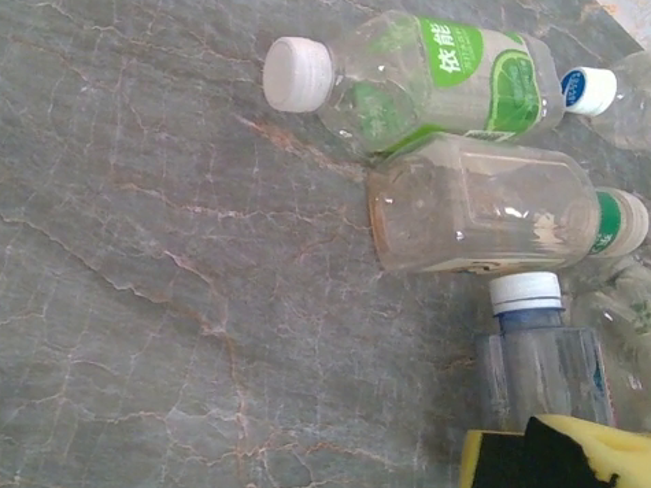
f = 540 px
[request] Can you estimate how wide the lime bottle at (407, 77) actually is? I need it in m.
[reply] approx. 0.057 m
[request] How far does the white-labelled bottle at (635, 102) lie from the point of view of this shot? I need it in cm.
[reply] approx. 35.4 cm
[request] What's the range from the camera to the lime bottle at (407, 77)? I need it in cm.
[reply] approx. 23.7 cm
